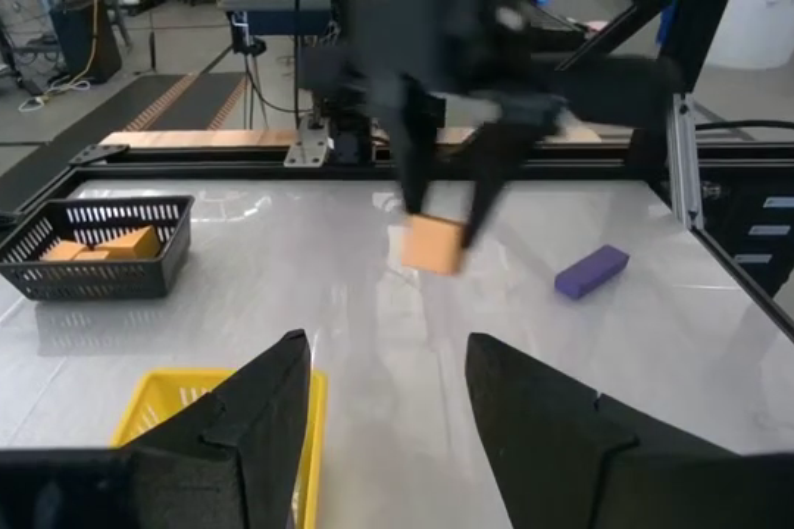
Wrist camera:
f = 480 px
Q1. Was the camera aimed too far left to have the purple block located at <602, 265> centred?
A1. yes

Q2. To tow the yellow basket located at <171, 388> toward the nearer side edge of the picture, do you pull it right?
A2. no

